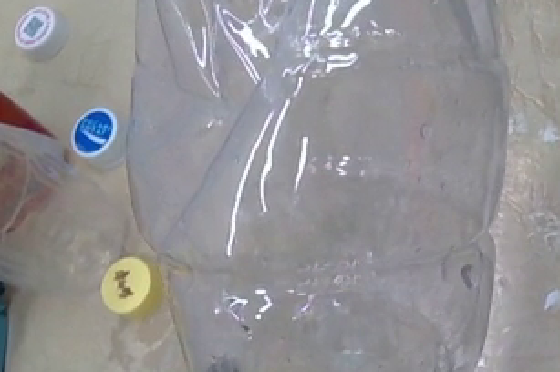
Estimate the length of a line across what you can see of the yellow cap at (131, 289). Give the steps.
True span ~ 3.0 cm
Endpoints: (131, 258), (131, 316)
Span in pixels = 316 - 258 = 58 px
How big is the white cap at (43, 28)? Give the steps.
True span ~ 3.1 cm
Endpoints: (25, 54), (57, 11)
Span in pixels = sqrt((57 - 25)**2 + (54 - 11)**2) = 54 px
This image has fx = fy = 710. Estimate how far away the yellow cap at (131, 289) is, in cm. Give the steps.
Distance = focal length * true span / span in pixels = 710 * 3.0 / 58 = 36.7 cm
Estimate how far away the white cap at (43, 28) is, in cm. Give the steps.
Distance = focal length * true span / span in pixels = 710 * 3.1 / 54 = 40.8 cm
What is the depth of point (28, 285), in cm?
34.2
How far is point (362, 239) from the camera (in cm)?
8.4
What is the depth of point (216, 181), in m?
0.083
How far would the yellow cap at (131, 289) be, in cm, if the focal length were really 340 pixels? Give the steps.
Distance = focal length * true span / span in pixels = 340 * 3.0 / 58 = 17.6 cm
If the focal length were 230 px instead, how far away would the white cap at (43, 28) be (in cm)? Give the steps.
Distance = focal length * true span / span in pixels = 230 * 3.1 / 54 = 13.2 cm
